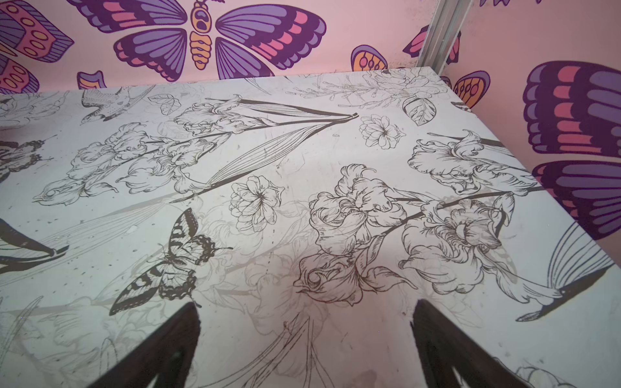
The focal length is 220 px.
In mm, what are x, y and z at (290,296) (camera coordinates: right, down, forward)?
(-11, 75, 165)

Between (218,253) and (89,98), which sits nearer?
(218,253)

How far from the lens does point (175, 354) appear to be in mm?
80

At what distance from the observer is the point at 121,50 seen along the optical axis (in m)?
0.357

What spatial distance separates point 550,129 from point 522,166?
0.137 feet

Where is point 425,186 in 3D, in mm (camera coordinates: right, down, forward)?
(125, -4, 226)

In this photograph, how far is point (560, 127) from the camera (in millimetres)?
225

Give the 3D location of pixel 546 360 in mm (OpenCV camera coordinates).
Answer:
(156, 102, 141)

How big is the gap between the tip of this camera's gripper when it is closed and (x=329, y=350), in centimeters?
7.2

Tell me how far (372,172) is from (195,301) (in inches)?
7.80

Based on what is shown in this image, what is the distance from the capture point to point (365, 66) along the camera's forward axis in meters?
0.408

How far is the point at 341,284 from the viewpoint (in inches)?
6.70

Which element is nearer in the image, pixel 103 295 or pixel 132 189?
pixel 103 295

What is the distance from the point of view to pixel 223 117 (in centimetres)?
30.2

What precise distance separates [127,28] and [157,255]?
35.7 cm

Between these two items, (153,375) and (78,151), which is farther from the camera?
(78,151)

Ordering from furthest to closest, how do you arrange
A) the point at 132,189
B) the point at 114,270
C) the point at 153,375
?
the point at 132,189 → the point at 114,270 → the point at 153,375

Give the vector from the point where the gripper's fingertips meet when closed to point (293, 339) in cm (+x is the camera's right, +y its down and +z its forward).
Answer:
(-0.8, 4.4, 5.4)

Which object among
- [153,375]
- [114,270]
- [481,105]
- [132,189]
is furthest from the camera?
[481,105]

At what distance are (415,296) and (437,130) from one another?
20.4cm

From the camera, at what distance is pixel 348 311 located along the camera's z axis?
159 millimetres

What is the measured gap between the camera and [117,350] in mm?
147

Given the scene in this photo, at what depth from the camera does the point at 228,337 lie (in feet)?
0.494

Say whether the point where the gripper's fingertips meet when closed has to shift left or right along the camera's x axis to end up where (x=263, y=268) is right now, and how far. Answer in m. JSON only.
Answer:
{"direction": "left", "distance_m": 0.034}

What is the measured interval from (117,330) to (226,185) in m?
0.134

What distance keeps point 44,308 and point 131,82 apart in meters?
0.361

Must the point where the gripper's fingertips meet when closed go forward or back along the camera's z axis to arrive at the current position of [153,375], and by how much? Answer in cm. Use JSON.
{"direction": "back", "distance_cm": 2.6}
